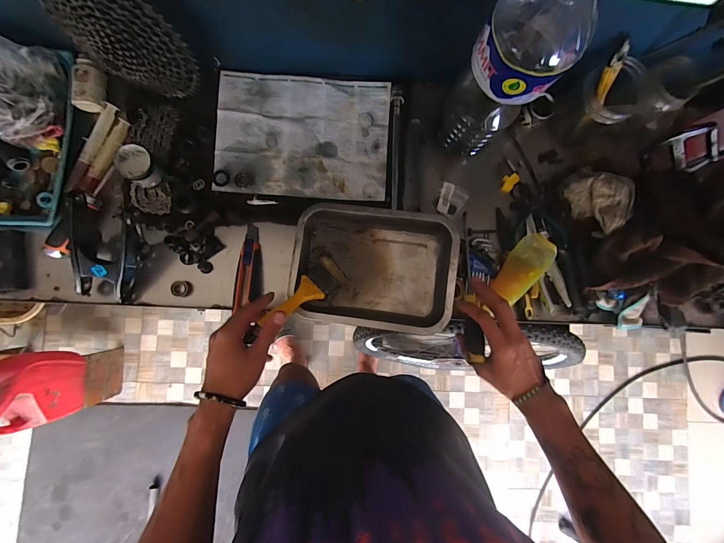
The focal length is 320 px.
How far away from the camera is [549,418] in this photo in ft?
1.377

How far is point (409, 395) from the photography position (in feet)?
1.820

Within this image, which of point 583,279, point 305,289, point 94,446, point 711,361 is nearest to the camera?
point 305,289

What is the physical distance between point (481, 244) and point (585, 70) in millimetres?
311

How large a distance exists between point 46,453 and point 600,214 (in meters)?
1.972

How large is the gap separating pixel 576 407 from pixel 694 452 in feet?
1.980

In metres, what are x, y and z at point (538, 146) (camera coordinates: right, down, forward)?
(0.321, -0.227, 0.587)

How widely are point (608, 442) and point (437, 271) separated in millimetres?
1578

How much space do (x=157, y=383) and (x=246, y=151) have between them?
1.312 meters

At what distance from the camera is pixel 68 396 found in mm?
1095

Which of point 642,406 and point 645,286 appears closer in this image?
point 645,286

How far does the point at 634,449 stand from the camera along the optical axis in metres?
1.482

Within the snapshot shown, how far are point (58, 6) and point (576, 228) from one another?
32.68 inches

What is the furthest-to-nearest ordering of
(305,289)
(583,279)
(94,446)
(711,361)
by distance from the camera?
(711,361) → (94,446) → (583,279) → (305,289)

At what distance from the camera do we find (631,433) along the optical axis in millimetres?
1485

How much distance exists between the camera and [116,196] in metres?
0.553

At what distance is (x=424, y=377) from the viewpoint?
144.1 cm

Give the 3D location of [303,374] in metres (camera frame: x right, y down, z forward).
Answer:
(-0.162, 0.284, 0.888)

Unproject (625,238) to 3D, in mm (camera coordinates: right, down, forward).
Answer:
(418, -52, 510)

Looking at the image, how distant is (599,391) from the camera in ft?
4.795

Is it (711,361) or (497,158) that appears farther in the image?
(711,361)

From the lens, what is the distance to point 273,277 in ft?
1.840

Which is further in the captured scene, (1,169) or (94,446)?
(94,446)
